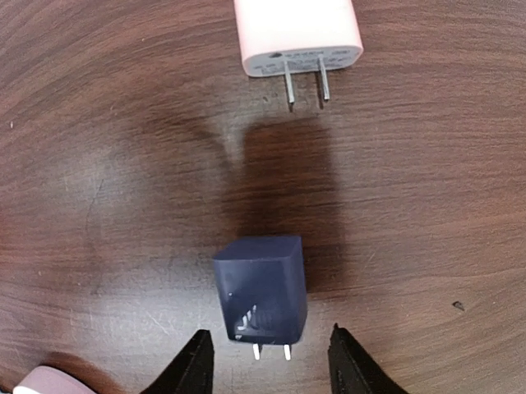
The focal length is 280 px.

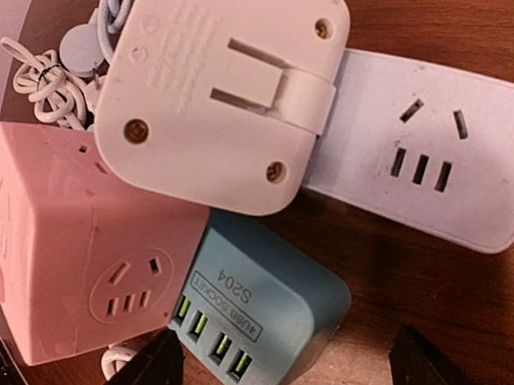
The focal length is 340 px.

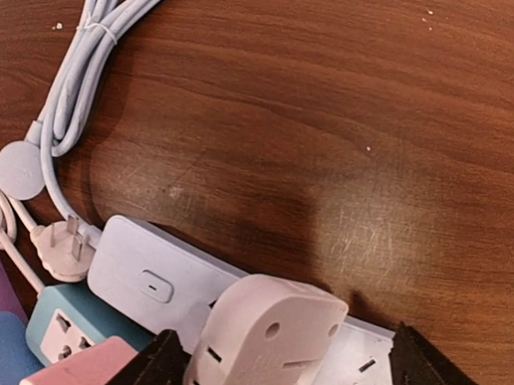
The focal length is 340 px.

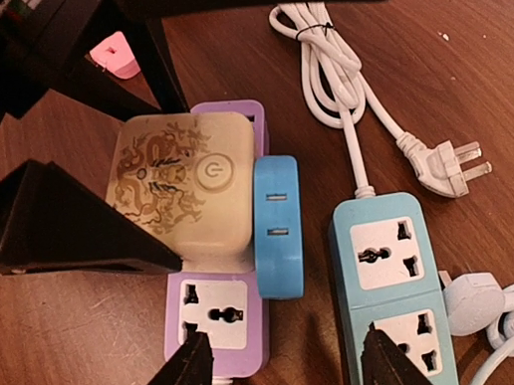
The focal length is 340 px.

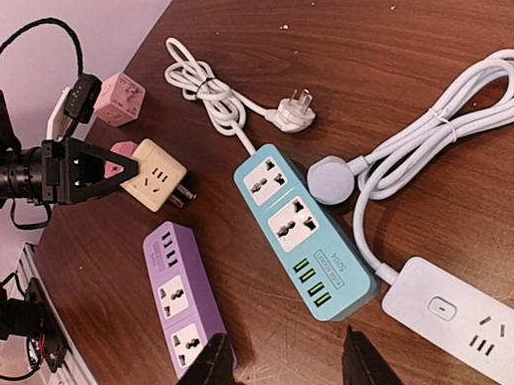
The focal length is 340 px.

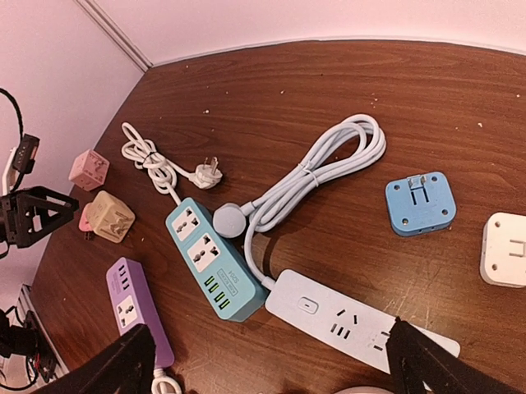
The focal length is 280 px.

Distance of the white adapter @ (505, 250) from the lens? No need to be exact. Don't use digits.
eighteen centimetres
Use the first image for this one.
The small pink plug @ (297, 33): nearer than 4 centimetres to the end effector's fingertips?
no
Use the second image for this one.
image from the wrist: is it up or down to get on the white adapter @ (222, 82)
up
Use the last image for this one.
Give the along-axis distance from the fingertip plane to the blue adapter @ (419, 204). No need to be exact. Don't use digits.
fifteen centimetres
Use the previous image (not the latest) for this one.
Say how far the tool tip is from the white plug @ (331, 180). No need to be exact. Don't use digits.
eighteen centimetres
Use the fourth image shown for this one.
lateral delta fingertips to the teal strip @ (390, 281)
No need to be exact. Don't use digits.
five centimetres to the right
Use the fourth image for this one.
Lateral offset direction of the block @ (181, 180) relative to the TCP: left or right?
left
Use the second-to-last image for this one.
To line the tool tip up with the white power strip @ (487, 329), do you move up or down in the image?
down
